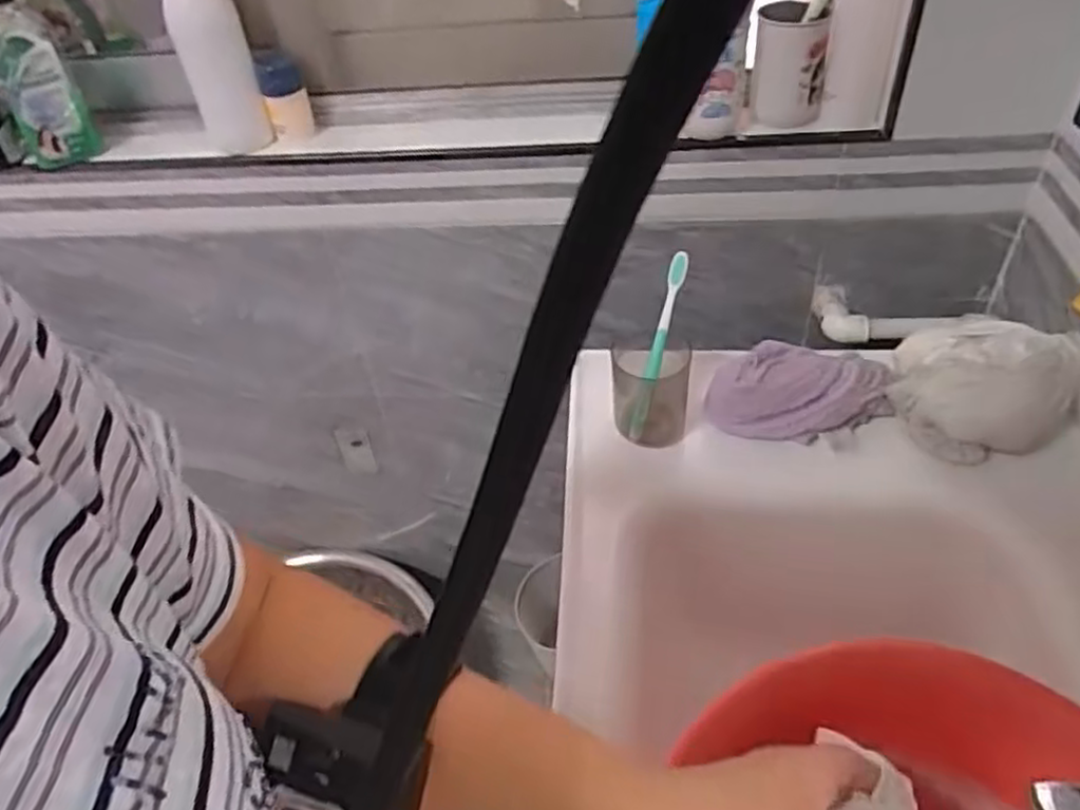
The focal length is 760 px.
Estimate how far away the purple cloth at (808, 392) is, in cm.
73.4
